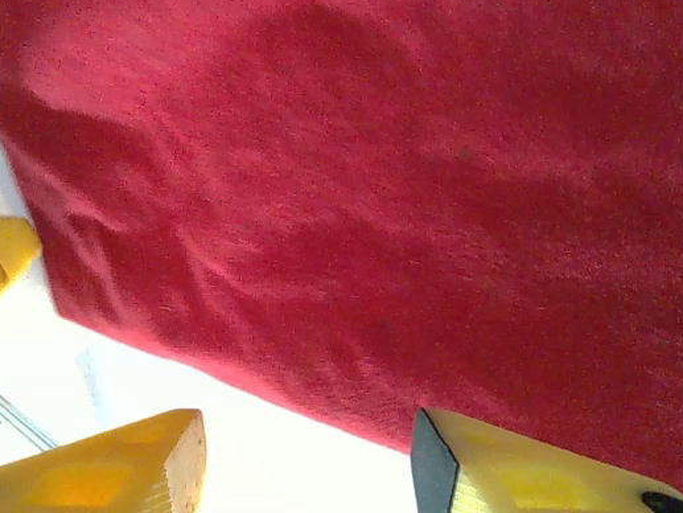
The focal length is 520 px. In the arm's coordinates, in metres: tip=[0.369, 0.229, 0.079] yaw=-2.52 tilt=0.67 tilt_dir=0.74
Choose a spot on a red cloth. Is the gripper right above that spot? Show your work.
Red cloth: pixel (369, 176)
Going straight down, the gripper lands at: (419, 322)
Error right in the image ≈ -0.017 m
Error up in the image ≈ 0.032 m
Image right, in the arm's axes = (cos(yaw), sin(yaw)) = (cos(-2.52), sin(-2.52)) = (-0.813, -0.582)
Image up, in the arm's axes = (-sin(yaw), cos(yaw)) = (0.582, -0.813)
Move = error right × image right + error up × image up = -0.017 × (-0.813, -0.582) + 0.032 × (0.582, -0.813) = (0.032, -0.016) m
New position = tip + move = (0.369, 0.229) + (0.032, -0.016) = (0.401, 0.213) m
Length of the move = √(0.032² + (-0.016)²) = 0.036 m
Lined up (within 0.02 m)? 0.036 ≥ 0.02, so no
